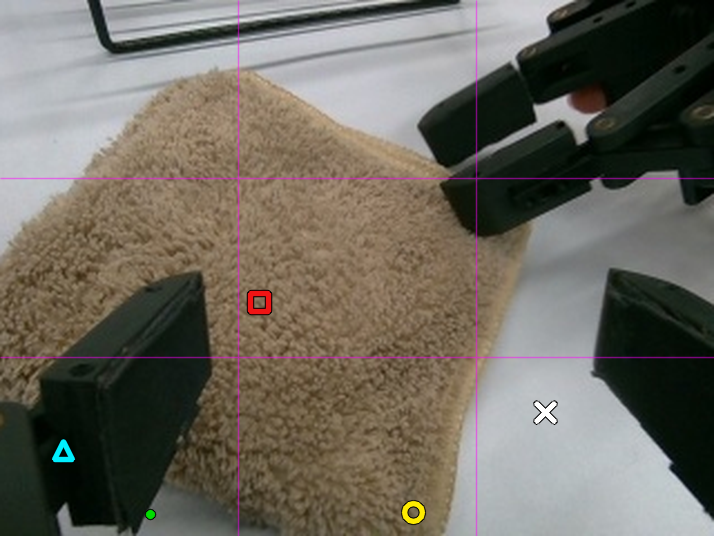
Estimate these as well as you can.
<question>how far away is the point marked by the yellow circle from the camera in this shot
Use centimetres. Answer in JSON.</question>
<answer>{"estimate_cm": 9.9}</answer>
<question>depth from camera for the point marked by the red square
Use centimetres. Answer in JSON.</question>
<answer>{"estimate_cm": 12.2}</answer>
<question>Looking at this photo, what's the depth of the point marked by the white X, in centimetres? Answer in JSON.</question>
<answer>{"estimate_cm": 15.0}</answer>
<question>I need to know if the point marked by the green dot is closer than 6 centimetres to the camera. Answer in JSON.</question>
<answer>{"estimate": false}</answer>
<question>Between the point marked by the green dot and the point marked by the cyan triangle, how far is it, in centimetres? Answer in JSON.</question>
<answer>{"estimate_cm": 4.6}</answer>
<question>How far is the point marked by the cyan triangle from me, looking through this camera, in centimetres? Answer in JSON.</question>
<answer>{"estimate_cm": 6.1}</answer>
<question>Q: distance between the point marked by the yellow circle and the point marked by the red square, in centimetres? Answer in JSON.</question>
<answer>{"estimate_cm": 6.0}</answer>
